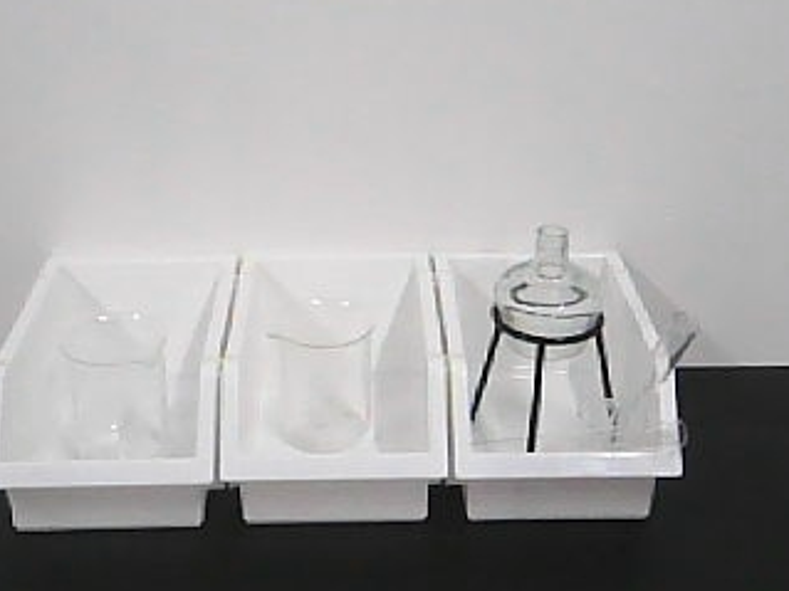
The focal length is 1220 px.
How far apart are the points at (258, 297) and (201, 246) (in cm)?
6.3
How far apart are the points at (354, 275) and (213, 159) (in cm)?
14.8
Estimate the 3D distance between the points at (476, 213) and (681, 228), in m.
0.170
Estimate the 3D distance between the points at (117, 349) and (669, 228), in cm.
46.5
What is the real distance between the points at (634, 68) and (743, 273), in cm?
20.6
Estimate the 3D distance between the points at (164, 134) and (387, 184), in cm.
18.1
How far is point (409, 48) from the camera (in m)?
0.936
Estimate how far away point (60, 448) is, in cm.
94.1
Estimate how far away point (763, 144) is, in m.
0.975
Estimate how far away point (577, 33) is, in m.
0.935
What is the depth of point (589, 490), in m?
0.838
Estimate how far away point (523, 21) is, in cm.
92.9
